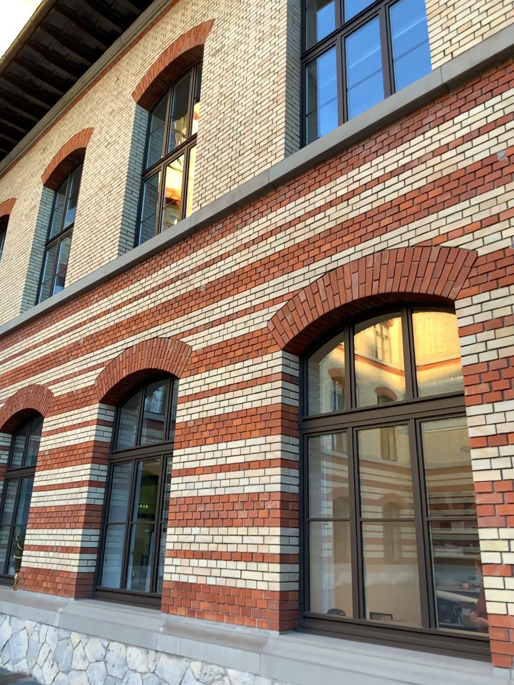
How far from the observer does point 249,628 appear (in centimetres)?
453

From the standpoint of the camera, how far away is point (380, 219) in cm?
482

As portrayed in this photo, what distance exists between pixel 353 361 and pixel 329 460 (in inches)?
34.5

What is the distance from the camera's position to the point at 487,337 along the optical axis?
12.5ft

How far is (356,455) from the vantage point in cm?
473

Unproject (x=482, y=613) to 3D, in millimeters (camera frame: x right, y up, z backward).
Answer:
(1378, -1693, -3461)

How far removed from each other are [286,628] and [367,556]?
2.77ft

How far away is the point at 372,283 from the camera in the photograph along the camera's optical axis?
4719mm

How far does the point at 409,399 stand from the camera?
14.5ft

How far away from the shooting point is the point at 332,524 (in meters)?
4.67

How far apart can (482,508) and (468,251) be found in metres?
1.79

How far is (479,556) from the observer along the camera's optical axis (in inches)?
138

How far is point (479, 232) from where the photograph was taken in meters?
4.10

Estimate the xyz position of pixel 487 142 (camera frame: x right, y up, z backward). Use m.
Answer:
(1.73, 1.45, -4.26)

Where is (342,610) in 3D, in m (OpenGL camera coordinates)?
(0.67, -2.11, -4.36)
